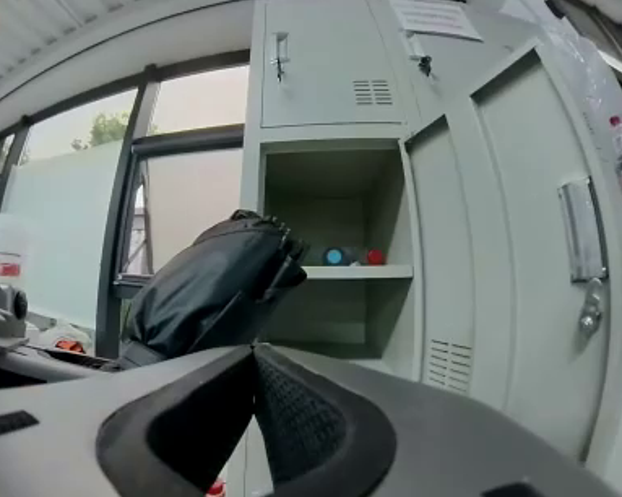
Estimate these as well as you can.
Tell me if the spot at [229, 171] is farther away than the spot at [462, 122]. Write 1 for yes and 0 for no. 1
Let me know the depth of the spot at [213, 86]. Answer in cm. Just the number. 125.8
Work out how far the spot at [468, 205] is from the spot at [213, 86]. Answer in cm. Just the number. 157.1
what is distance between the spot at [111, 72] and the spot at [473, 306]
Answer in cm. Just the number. 237.6
